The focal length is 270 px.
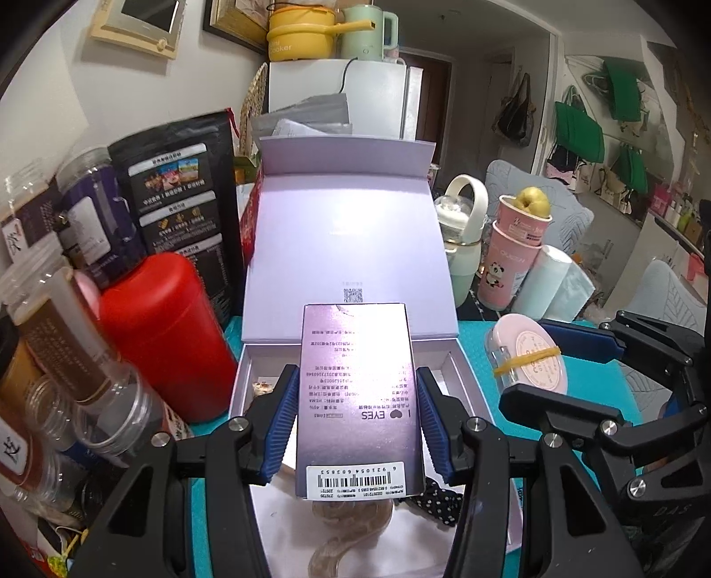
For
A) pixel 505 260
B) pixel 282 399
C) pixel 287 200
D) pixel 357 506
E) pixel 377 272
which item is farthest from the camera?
pixel 505 260

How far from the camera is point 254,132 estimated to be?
434 mm

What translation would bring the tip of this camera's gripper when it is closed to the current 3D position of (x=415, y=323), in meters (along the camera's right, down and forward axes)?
(0.062, -0.011, 0.141)

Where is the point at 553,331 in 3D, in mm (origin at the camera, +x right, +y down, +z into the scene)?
(110, 17, 120)

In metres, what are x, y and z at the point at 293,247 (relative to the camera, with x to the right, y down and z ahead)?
(-0.065, -0.058, 0.286)

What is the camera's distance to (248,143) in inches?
17.86

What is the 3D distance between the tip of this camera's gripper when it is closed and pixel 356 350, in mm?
18

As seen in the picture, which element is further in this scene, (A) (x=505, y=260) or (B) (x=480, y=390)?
(A) (x=505, y=260)

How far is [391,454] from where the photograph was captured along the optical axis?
0.092 metres

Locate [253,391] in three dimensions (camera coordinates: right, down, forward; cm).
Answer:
(-10.0, 9.0, 24.8)

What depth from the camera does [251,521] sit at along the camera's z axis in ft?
0.144

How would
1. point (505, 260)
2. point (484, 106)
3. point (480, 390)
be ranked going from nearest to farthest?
point (480, 390) → point (505, 260) → point (484, 106)

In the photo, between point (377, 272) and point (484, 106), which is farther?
point (484, 106)

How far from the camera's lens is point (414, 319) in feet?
0.896

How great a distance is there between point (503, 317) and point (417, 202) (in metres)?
0.245

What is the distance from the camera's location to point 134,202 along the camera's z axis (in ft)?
0.620

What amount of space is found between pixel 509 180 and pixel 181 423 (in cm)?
91.1

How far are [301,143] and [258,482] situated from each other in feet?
1.107

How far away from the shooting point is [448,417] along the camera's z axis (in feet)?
0.267

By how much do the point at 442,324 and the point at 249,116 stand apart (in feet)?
1.680

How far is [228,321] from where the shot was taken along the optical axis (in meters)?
0.330

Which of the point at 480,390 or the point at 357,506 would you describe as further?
the point at 480,390

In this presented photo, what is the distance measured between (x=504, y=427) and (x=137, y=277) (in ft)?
1.259

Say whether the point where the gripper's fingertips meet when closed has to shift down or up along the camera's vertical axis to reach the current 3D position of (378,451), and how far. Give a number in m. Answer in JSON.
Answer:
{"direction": "down", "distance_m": 0.023}

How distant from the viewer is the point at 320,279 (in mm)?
277

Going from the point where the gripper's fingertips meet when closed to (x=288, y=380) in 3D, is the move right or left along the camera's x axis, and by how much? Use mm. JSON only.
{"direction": "left", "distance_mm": 26}

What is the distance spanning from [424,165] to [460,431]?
34.2 centimetres
